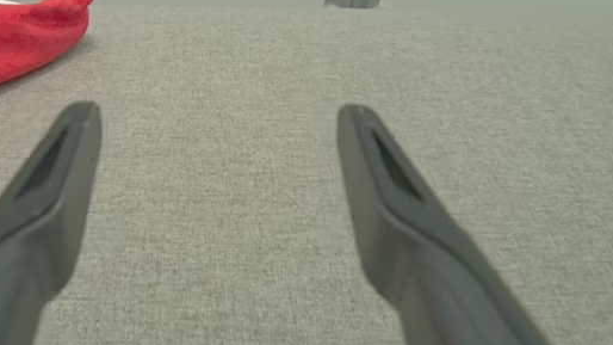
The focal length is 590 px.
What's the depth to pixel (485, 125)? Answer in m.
About 0.336 m.
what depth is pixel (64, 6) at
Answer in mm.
About 326 mm.
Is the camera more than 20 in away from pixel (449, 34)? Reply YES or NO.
NO.
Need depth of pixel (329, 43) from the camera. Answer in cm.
About 40.2 cm.
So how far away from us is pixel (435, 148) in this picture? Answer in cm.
About 31.5 cm.
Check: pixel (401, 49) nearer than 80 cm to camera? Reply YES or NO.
YES.
